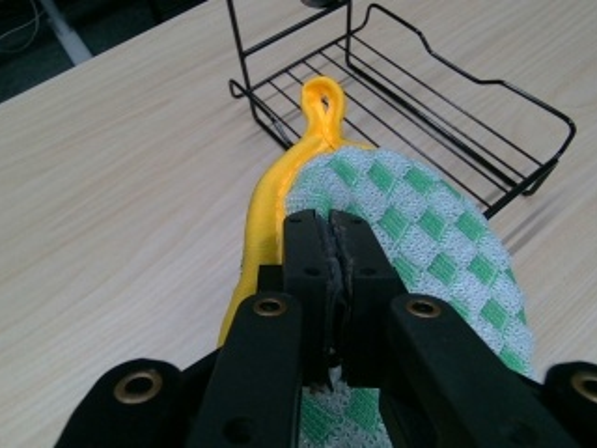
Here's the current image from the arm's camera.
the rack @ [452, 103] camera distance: 34.7 centimetres
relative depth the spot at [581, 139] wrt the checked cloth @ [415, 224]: 17.4 centimetres
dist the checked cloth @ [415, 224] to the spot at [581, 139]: 25.8 centimetres
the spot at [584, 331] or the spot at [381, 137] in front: the spot at [584, 331]
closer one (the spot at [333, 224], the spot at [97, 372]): the spot at [333, 224]
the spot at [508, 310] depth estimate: 13.0 centimetres
